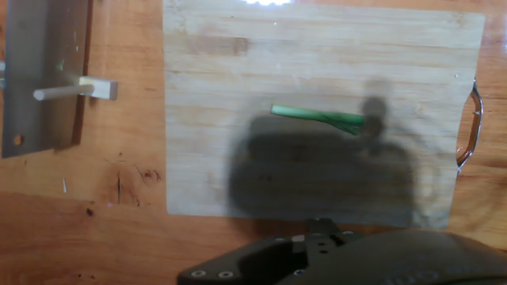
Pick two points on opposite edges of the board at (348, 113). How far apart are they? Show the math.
Physical span ~ 32.2 cm
Edge pixels: (166, 104), (459, 120)
Apparent span = sqrt((459 - 166)**2 + (120 - 104)**2) = 293 px
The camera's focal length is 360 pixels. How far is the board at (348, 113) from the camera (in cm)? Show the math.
Distance = focal length * physical span / apparent span = 360 * 32.2 / 293 = 39.6 cm
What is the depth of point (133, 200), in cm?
44.0
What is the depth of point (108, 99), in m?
0.394
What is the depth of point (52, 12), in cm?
33.3
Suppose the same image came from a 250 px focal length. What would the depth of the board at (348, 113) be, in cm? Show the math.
Distance = focal length * physical span / apparent span = 250 * 32.2 / 293 = 27.5 cm
